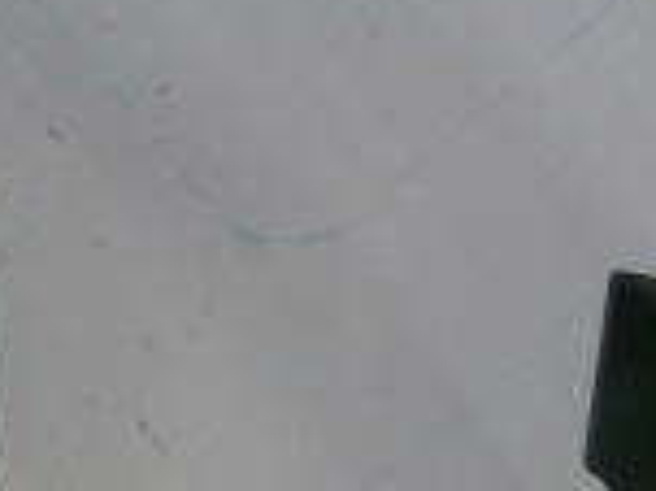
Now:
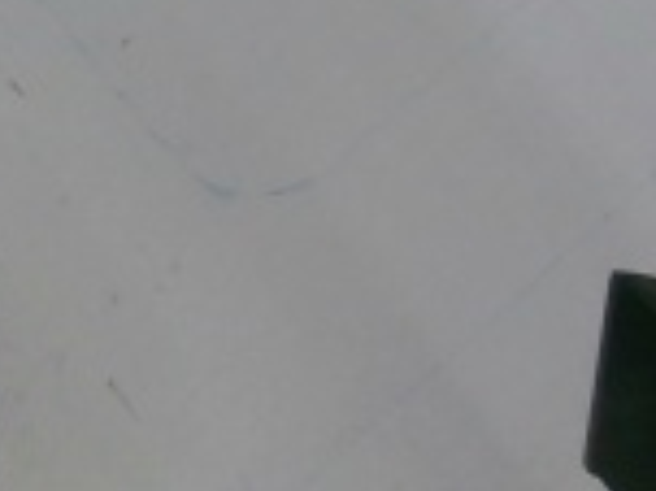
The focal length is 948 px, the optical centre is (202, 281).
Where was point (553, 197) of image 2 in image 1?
[577, 248]
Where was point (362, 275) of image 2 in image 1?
[389, 322]
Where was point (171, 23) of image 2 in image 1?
[206, 73]
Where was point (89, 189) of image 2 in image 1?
[123, 232]
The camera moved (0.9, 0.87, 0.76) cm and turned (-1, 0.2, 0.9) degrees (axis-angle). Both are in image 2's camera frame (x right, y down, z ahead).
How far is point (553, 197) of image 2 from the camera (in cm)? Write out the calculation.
Match in image 1: (577, 248)
Lens distortion: small
Without the rotation = (577, 248) rotated by (1, -0.2, -0.9) degrees = (573, 226)
Parallax in y = 226 − 197 = 29 px
Pixels from centre = 226 − 281 = -55 px
Depth = (focal length × move down − pixels from centre × move ahead) ÷ parallax = (948 × 0.87 − (-55) × 0.76) ÷ 29 = (824.76 − (-41.8)) ÷ 29 = 866.56 ÷ 29 = 29.9 cm
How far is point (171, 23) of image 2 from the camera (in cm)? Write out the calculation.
Match in image 1: (206, 73)
Lens distortion: small
Without the rotation = (206, 73) rotated by (1, -0.2, -0.9) degrees = (199, 56)
Parallax in y = 56 − 23 = 33 px
Pixels from centre = 56 − 281 = -225 px
Depth = (focal length × move down − pixels from centre × move ahead) ÷ parallax = (948 × 0.87 − (-225) × 0.76) ÷ 33 = (824.76 − (-171)) ÷ 33 = 995.76 ÷ 33 = 30.2 cm
